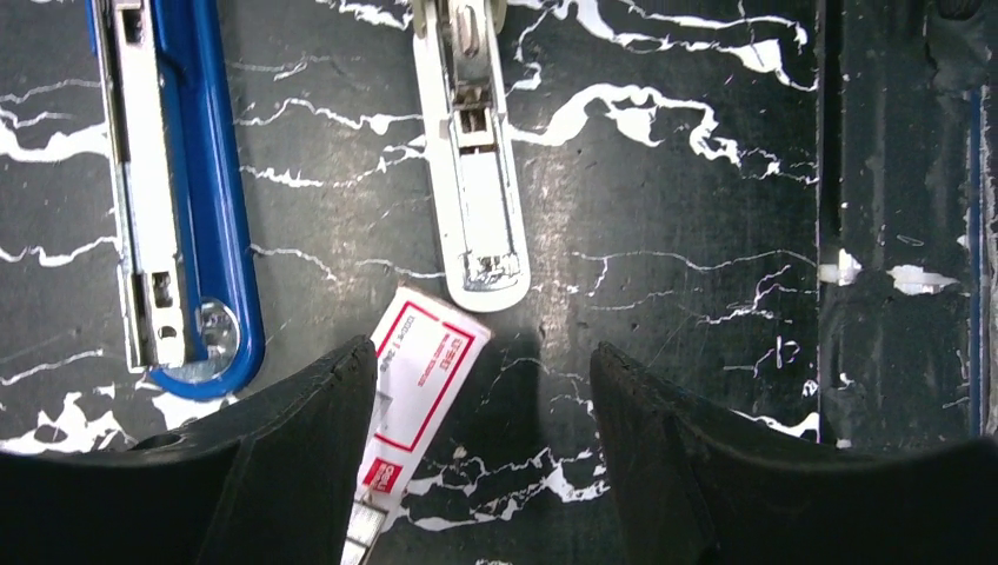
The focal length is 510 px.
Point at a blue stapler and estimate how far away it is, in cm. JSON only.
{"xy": [185, 265], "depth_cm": 15.1}
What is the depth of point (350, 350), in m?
0.13
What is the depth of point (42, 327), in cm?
16.9
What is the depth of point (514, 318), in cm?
18.9
